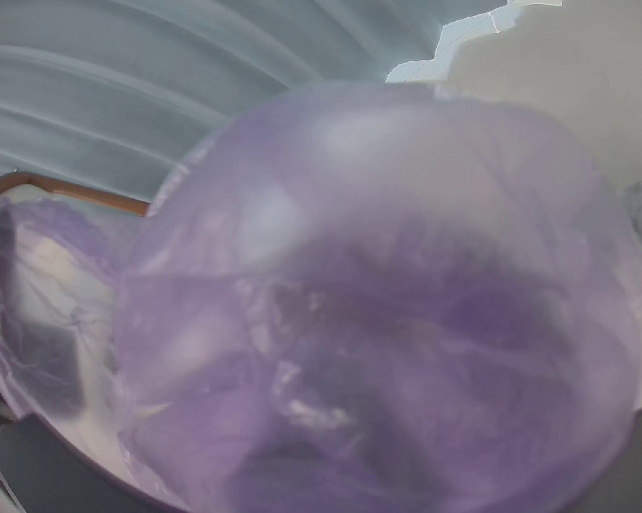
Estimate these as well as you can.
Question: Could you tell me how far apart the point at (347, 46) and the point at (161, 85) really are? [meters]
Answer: roughly 0.403 meters

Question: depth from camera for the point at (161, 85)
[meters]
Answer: Approximately 0.317 meters.

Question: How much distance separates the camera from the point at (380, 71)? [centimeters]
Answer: The depth is 42.7 centimeters.

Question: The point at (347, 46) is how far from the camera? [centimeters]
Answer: The depth is 36.1 centimeters.

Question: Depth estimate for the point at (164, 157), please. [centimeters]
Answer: I'd say 47.8 centimeters.

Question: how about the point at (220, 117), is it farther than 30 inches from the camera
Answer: no

